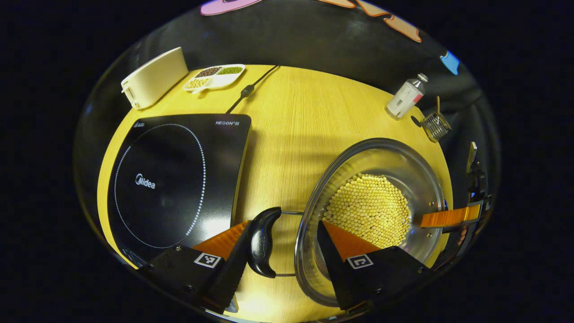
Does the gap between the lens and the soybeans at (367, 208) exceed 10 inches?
no
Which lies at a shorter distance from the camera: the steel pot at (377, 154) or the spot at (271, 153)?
the steel pot at (377, 154)
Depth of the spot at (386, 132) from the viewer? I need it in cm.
26.1 centimetres
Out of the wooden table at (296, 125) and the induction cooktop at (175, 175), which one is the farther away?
the wooden table
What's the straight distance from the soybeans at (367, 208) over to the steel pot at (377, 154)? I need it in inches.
3.5 inches
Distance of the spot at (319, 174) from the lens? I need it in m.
0.204 metres
